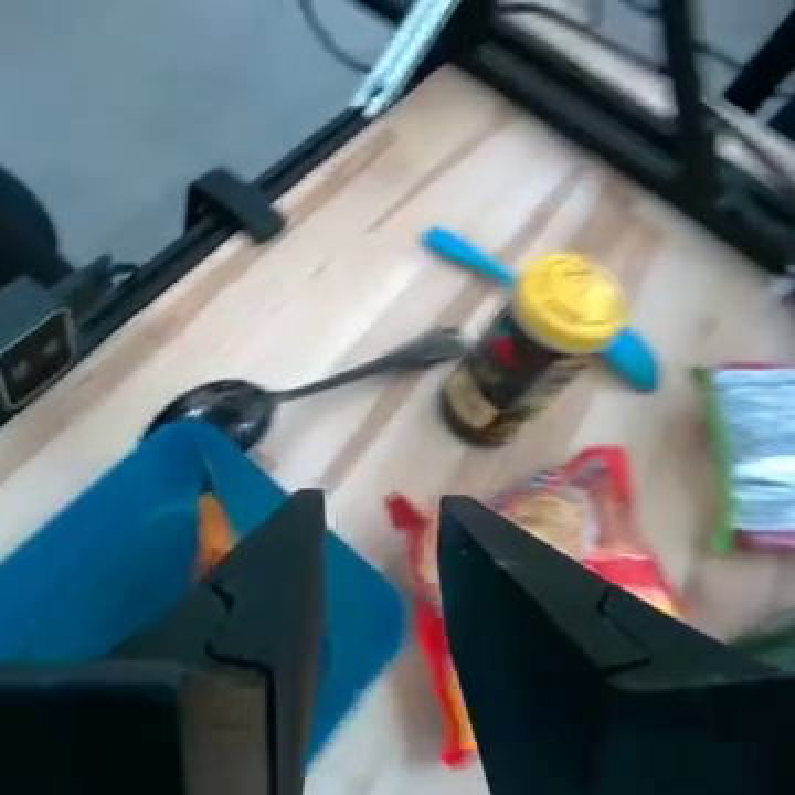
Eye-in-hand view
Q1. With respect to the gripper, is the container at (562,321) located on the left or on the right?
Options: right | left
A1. right

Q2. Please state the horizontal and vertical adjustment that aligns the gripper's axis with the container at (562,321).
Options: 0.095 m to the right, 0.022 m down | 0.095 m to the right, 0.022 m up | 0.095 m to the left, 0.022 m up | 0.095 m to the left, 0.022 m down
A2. 0.095 m to the right, 0.022 m down

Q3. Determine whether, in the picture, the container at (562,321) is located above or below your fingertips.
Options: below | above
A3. above

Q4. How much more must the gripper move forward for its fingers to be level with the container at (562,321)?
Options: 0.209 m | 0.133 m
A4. 0.209 m

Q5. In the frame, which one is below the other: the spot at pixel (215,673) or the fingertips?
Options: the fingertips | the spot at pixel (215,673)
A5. the spot at pixel (215,673)

